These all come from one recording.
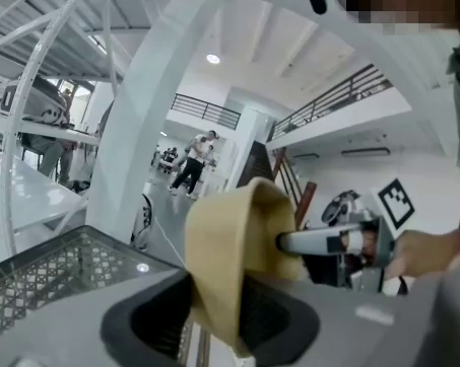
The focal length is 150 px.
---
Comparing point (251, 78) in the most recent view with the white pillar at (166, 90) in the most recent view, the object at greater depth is point (251, 78) in the most recent view.
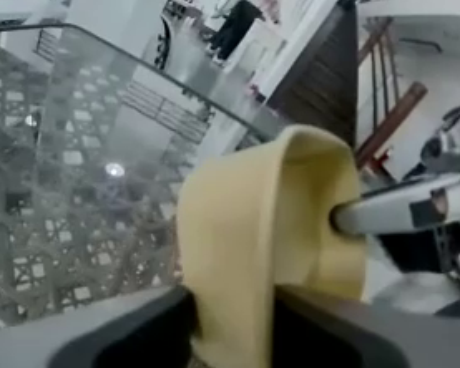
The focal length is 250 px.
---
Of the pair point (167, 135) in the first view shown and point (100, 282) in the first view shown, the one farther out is point (167, 135) in the first view shown.
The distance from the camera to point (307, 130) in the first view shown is 356 centimeters.
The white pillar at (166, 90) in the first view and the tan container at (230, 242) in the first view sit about 90 centimeters from each other.
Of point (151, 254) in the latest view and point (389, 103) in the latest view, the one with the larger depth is point (389, 103) in the latest view.
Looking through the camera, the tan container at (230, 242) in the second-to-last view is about 7 centimeters away.
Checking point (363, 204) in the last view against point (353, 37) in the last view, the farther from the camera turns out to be point (353, 37) in the last view.
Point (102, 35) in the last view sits 61 centimeters from the camera.
